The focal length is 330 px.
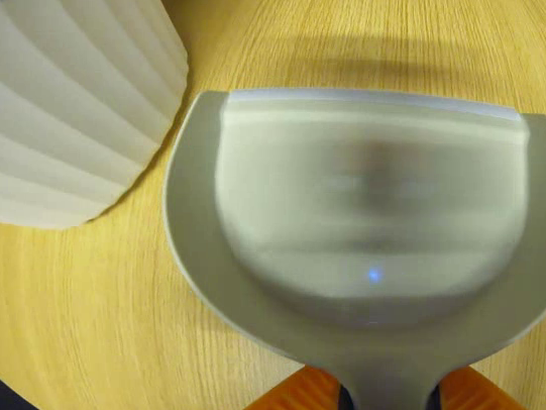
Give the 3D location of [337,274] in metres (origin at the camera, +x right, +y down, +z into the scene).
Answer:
(0.031, 0.039, 0.154)

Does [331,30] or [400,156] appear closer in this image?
[400,156]

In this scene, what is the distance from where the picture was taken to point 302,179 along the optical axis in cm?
16.5

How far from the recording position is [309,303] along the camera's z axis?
0.494 feet

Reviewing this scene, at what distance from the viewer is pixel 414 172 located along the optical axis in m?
0.150

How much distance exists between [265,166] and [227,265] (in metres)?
0.060

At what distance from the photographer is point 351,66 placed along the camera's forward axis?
202mm

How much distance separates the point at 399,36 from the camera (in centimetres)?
20.0

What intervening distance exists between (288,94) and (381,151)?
0.201 ft

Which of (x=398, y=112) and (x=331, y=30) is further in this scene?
(x=331, y=30)

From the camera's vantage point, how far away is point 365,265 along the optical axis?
0.152 metres

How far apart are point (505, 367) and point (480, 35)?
0.928 ft

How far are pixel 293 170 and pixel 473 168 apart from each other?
9.5 centimetres

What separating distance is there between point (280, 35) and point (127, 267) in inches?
8.62

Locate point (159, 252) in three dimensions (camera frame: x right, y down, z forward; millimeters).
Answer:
(-78, 34, 205)

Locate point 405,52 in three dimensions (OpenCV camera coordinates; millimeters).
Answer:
(85, -129, 196)

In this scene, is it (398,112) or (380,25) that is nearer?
(398,112)

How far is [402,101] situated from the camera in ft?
0.488

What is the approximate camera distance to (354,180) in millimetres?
158

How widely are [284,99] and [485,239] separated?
137mm

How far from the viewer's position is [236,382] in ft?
0.580
